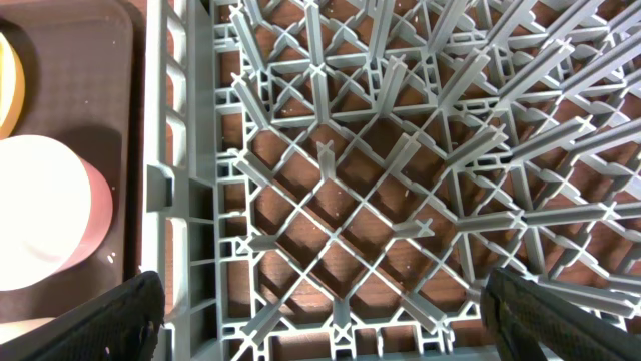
Operator: How far are the gripper fingertips from the yellow plate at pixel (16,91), in metres? Roughly is fine. Leave out the unit.
Robot: 0.38
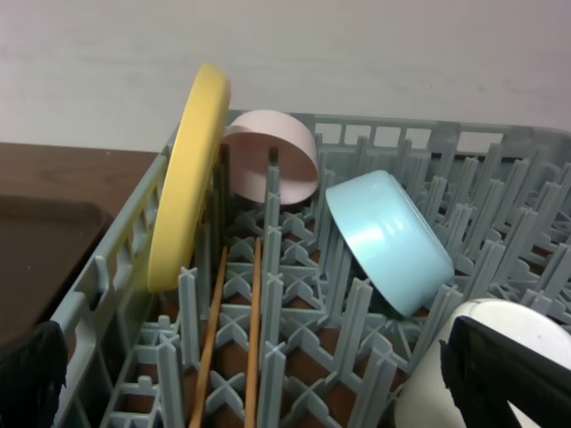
Operator: How far are the gripper fingertips from the white-pink bowl at pixel (264,130), in metres? Roughly is fine. Leave out the unit.
Robot: 0.29
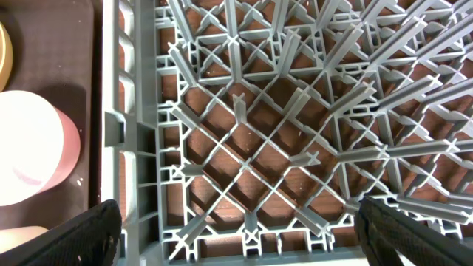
Operator: How far are the gripper fingertips from the white-pink bowl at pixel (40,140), in metres? Roughly is fine. Leave out the unit.
Robot: 0.31
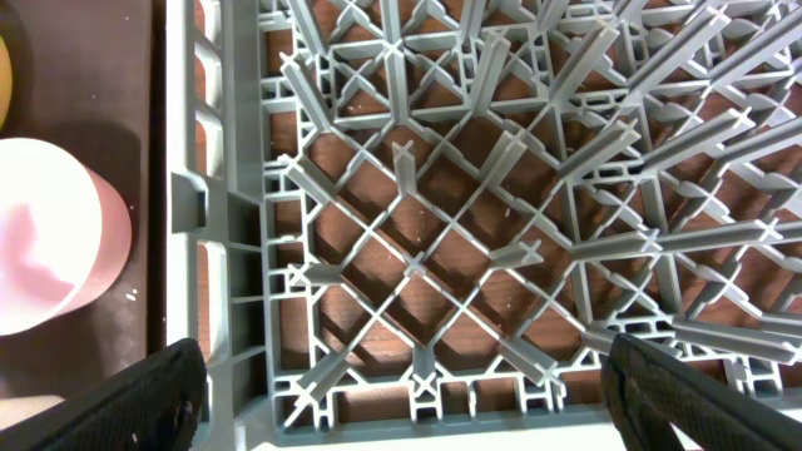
Operator: How far are the gripper fingertips from the white-pink bowl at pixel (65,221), in metres? Roughly is fine. Leave out the unit.
Robot: 0.31
